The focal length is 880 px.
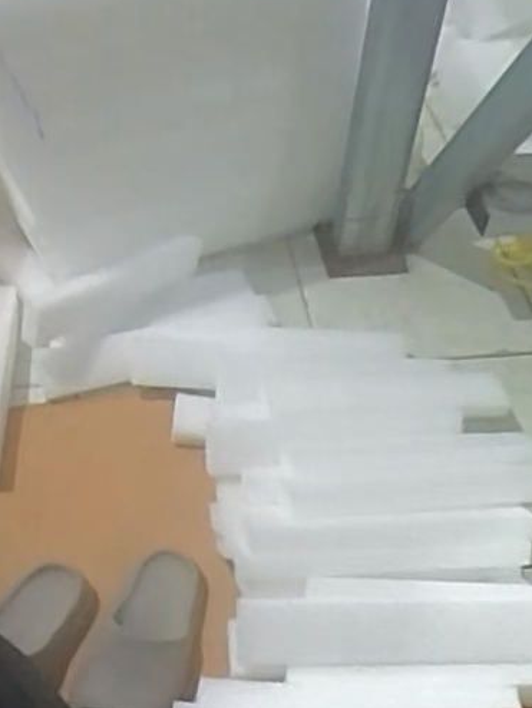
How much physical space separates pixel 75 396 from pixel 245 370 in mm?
278

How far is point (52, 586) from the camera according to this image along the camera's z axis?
1.09m

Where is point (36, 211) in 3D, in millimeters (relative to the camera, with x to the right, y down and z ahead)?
(-354, -215, 1369)

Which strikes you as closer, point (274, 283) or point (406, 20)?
point (406, 20)

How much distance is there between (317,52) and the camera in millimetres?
1438

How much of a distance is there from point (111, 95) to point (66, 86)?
0.07 metres

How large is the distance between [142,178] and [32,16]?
0.33 metres

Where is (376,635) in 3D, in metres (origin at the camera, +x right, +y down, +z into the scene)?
(0.131, 0.337, 1.024)

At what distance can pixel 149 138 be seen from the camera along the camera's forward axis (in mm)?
1386

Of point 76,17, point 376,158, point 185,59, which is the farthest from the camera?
point 376,158

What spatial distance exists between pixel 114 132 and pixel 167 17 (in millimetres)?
182

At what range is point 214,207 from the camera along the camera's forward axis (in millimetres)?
1528

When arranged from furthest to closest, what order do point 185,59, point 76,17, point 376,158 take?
point 376,158, point 185,59, point 76,17

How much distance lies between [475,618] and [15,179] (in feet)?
2.98

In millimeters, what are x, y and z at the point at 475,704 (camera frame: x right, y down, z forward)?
(244, 410, 998)

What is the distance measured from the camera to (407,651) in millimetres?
1023

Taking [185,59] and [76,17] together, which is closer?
[76,17]

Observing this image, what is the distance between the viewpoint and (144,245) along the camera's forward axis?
1.47 metres

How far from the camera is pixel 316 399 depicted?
1.29 meters

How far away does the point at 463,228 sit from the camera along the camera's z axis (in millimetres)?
1746

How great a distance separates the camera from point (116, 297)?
1.41 m

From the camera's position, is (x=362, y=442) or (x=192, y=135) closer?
(x=362, y=442)

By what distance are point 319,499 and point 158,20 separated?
683 millimetres
